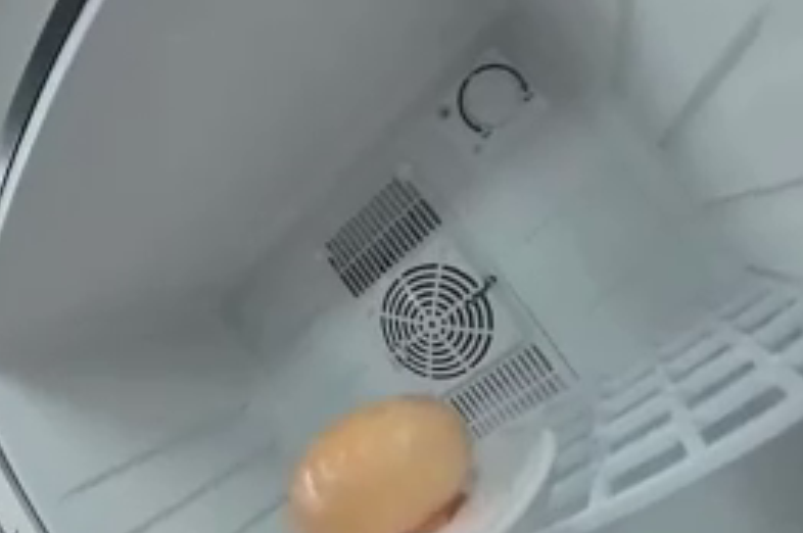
The round fan grille has a width of 7.9 cm.
The camera's distance to the round fan grille comes out to 31.7 cm.
